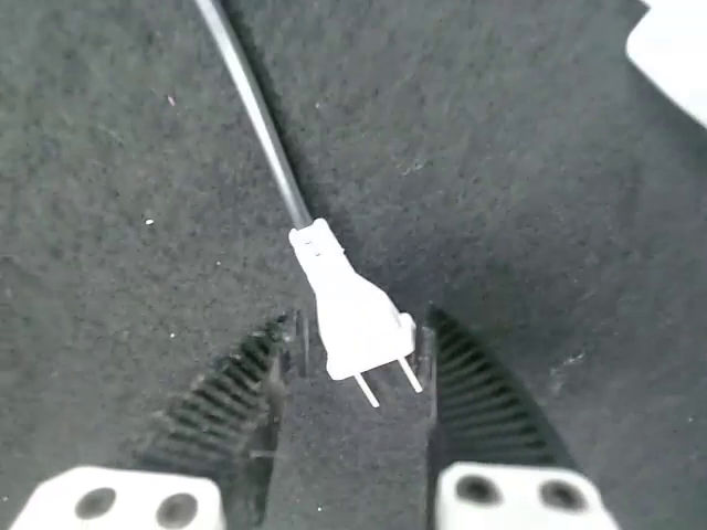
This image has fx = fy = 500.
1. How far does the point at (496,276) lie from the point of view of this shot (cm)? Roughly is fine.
12 cm.
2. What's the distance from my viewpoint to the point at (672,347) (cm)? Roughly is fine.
13 cm.
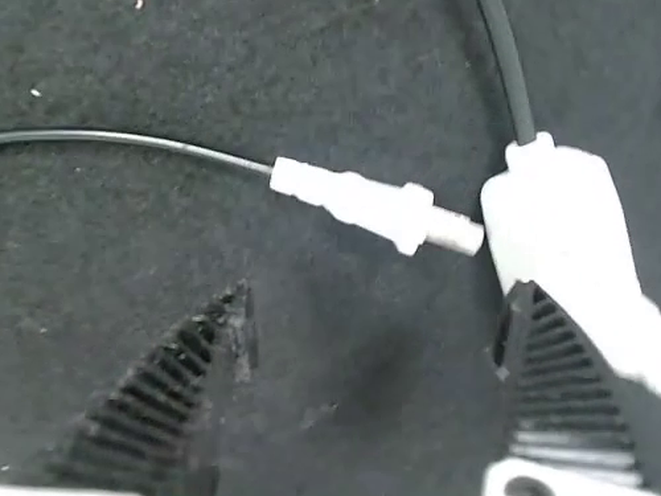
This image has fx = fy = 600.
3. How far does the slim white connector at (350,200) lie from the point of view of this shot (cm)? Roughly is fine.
15 cm.
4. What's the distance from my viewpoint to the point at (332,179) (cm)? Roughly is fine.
15 cm.
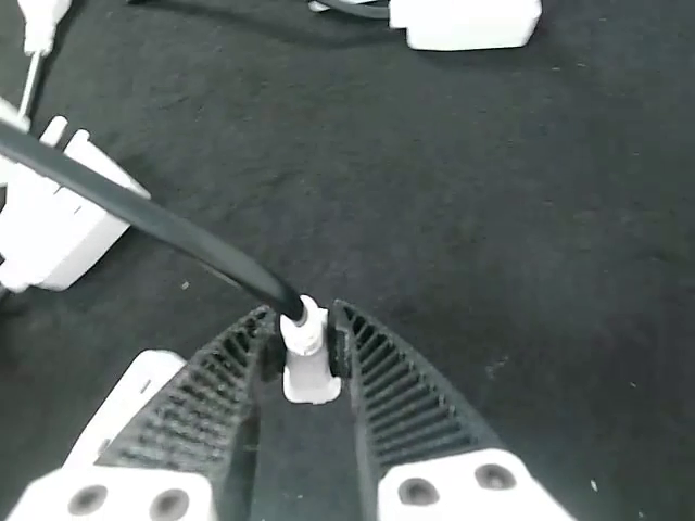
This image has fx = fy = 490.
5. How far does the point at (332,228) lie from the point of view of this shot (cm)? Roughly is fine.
19 cm.
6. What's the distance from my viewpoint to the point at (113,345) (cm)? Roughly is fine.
18 cm.
